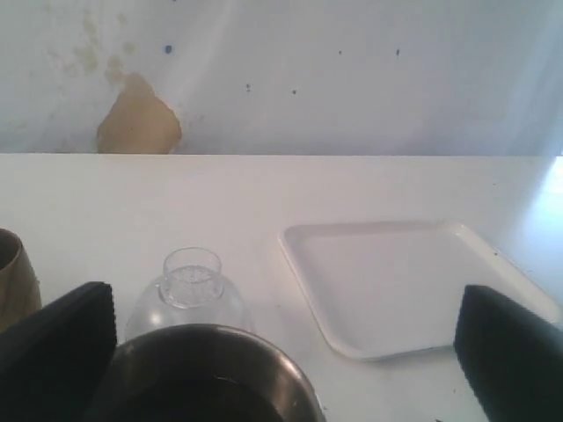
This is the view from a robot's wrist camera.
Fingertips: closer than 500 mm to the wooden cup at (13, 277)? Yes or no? Yes
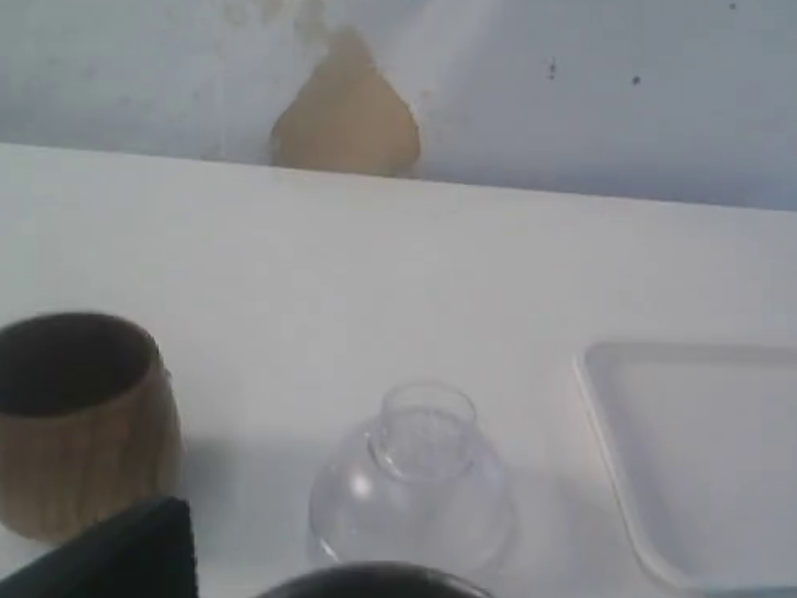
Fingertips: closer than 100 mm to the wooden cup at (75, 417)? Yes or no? No
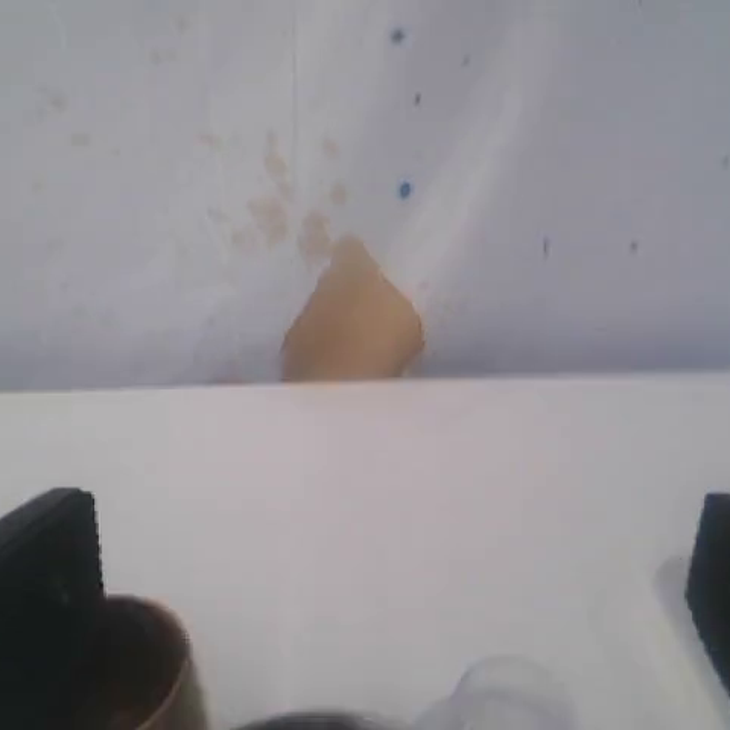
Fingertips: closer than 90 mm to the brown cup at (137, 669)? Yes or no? No
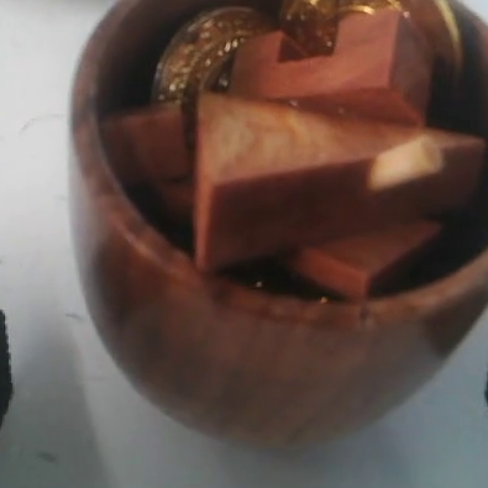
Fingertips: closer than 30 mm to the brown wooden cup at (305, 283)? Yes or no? No
